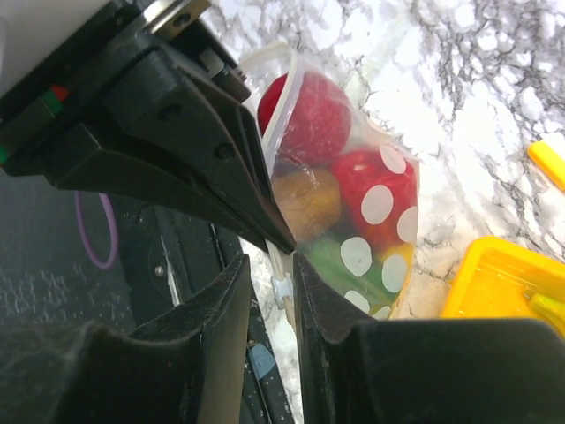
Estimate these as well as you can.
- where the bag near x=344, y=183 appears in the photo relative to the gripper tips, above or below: Above
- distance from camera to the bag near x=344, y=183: 0.237 metres
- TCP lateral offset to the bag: Right 0.048 metres
